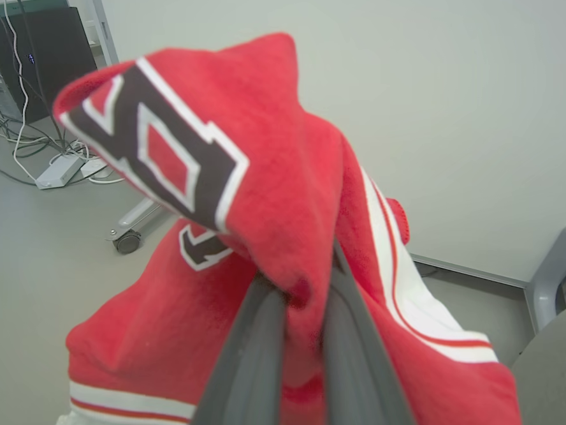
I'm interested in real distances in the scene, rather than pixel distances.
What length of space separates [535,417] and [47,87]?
6.740ft

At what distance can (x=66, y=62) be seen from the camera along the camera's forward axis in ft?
5.271

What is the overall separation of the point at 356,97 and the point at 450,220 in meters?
0.296

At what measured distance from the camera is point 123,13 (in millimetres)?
618

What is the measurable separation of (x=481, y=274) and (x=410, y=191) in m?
0.246

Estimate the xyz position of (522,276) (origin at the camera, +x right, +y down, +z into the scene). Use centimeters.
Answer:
(48.1, 13.0, 58.4)

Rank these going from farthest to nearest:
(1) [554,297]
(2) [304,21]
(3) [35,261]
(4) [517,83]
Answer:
(3) [35,261]
(1) [554,297]
(2) [304,21]
(4) [517,83]

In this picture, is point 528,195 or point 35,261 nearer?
point 528,195

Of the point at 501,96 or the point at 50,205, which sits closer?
the point at 501,96

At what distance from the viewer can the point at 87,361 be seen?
132 millimetres

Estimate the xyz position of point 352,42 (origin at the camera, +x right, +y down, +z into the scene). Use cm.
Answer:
(10.8, -26.7, 47.5)

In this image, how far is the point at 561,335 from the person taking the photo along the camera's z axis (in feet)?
1.071

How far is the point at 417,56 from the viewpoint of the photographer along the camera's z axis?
1.465 feet

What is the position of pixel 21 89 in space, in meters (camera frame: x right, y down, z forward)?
(-1.197, -0.562, 1.452)

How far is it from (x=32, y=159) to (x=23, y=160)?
0.097 feet

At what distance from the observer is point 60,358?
608 mm

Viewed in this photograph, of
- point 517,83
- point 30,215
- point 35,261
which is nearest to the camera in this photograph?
point 517,83

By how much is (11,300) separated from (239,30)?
767mm

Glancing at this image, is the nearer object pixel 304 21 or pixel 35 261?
pixel 304 21

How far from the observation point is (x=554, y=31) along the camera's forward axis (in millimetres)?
359

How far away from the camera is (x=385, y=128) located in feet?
1.742

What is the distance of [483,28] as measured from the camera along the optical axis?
392 millimetres

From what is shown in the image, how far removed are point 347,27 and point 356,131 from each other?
0.168m
